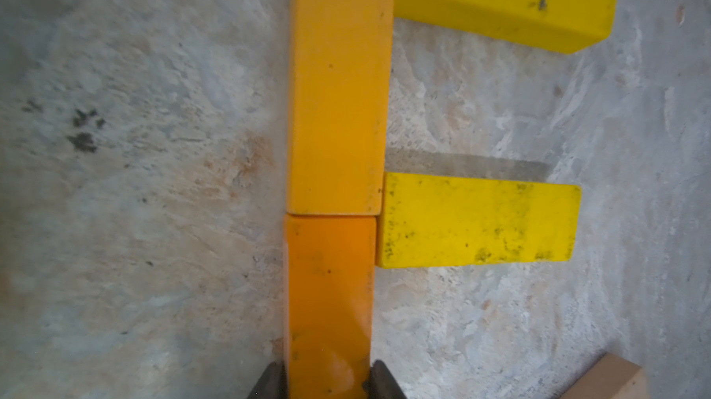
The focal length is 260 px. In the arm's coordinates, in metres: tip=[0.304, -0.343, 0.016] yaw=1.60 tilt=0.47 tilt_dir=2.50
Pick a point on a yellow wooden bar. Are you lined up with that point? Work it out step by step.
Yellow wooden bar: pixel (478, 225)
Going straight down, the gripper lands at: (326, 369)
Offset right in the picture ≈ 0.052 m
Offset up in the picture ≈ 0.048 m
Picture right, in the arm's axes = (cos(yaw), sin(yaw)) = (cos(1.60), sin(1.60)) = (-0.029, 1.000)
Picture up, in the arm's axes = (-sin(yaw), cos(yaw)) = (-1.000, -0.029)
Move = offset right × picture right + offset up × picture up = 0.052 × (-0.029, 1.000) + 0.048 × (-1.000, -0.029) = (-0.050, 0.051) m
Target = tip + move = (0.304, -0.343) + (-0.050, 0.051) = (0.254, -0.292) m
Distance to move = √((-0.050)² + 0.051²) = 0.071 m
Lined up (within 0.02 m)? 0.071 ≥ 0.02, so no
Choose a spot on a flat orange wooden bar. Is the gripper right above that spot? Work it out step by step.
Flat orange wooden bar: pixel (330, 300)
Going straight down, the gripper lands at: (326, 369)
Offset right in the picture ≈ -0.003 m
Offset up in the picture ≈ 0.029 m
Picture right, in the arm's axes = (cos(yaw), sin(yaw)) = (cos(1.60), sin(1.60)) = (-0.029, 1.000)
Picture up, in the arm's axes = (-sin(yaw), cos(yaw)) = (-1.000, -0.029)
Move = offset right × picture right + offset up × picture up = -0.003 × (-0.029, 1.000) + 0.029 × (-1.000, -0.029) = (-0.029, -0.004) m
Target = tip + move = (0.304, -0.343) + (-0.029, -0.004) = (0.275, -0.347) m
Distance to move = √((-0.029)² + (-0.004)²) = 0.029 m
Lined up (within 0.02 m)? 0.029 ≥ 0.02, so no
